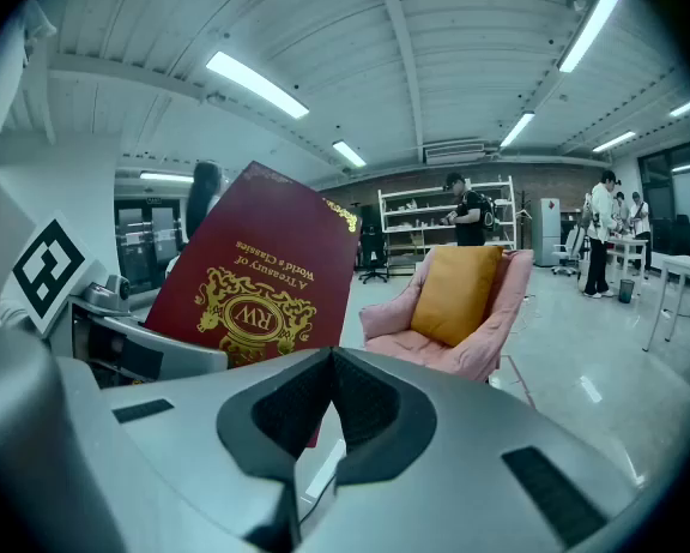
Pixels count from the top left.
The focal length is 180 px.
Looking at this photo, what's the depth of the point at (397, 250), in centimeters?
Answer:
about 399.3 centimeters
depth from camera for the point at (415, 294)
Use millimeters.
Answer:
about 1024 millimeters
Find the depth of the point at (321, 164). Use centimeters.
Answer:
about 384.2 centimeters
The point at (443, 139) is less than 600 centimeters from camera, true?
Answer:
yes
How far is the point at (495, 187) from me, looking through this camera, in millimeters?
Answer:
about 3025 millimeters
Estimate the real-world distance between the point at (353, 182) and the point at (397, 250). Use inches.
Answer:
about 85.6 inches
